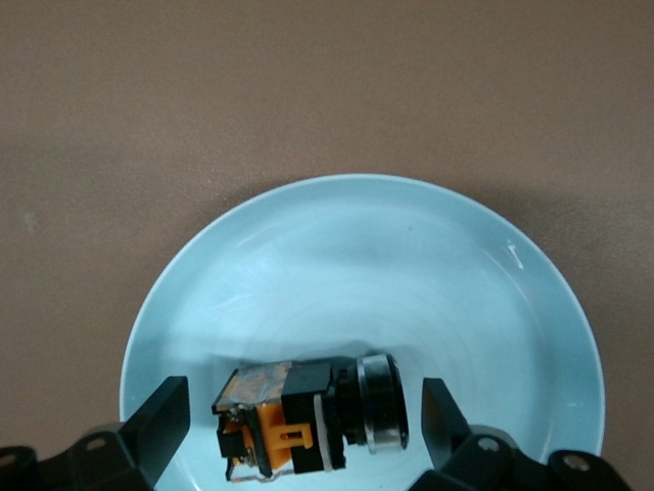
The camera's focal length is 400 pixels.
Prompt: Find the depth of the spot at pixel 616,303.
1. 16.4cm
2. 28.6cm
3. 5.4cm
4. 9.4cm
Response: 1

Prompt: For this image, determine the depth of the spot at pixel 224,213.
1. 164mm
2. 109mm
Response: 1

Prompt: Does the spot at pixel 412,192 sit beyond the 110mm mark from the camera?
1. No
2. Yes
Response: 2

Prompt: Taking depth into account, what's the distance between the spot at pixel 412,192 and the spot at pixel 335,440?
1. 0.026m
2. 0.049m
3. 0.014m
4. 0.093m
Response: 4

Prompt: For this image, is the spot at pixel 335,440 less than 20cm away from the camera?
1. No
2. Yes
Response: 2

